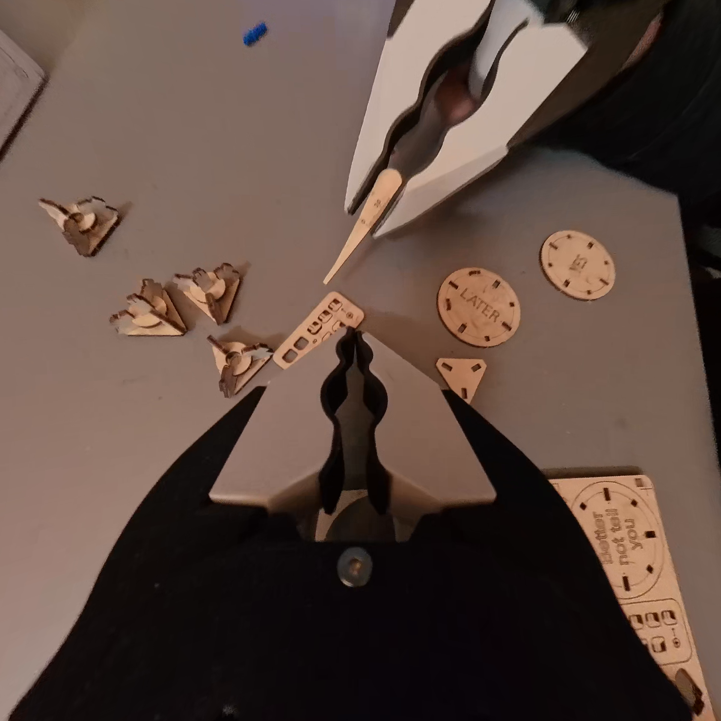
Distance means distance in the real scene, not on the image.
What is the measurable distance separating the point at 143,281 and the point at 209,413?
0.236 ft

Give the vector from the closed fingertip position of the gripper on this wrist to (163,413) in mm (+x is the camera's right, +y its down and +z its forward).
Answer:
(-96, 40, -4)

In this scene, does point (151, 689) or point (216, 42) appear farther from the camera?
point (216, 42)

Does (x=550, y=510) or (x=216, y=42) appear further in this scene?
(x=216, y=42)

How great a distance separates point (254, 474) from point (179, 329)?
115 millimetres

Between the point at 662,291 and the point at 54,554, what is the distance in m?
0.371

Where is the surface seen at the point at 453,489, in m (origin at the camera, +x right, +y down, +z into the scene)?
(0.020, 0.028, 0.066)

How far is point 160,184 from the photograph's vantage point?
18.3 cm

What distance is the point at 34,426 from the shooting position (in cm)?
13.9

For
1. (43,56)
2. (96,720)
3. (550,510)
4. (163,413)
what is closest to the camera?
(96,720)

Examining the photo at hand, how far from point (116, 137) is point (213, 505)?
243 millimetres

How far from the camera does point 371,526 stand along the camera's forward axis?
0.471 ft

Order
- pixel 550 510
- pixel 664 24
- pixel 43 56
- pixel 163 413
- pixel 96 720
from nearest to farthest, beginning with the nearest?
pixel 96 720 → pixel 550 510 → pixel 163 413 → pixel 664 24 → pixel 43 56

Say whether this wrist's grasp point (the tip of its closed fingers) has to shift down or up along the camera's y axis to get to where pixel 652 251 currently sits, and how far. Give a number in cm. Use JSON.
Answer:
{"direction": "up", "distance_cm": 6.5}

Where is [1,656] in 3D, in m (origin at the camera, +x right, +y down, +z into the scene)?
(-0.138, 0.113, 0.116)

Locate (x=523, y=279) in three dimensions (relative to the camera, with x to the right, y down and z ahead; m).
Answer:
(0.107, -0.053, 0.198)

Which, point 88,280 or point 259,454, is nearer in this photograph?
point 259,454

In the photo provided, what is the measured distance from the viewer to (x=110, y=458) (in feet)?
0.458

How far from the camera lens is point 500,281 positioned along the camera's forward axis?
0.193 m

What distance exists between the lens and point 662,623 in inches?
5.76

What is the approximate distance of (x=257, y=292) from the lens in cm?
17.2

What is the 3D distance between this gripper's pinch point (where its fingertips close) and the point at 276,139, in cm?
15.5

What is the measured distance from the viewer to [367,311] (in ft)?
0.584

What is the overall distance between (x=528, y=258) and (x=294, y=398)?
0.191 m

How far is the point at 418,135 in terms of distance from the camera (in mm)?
222

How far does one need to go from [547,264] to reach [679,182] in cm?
15.0

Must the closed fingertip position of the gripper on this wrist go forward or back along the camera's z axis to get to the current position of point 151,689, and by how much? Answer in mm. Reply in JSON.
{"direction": "back", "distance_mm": 114}
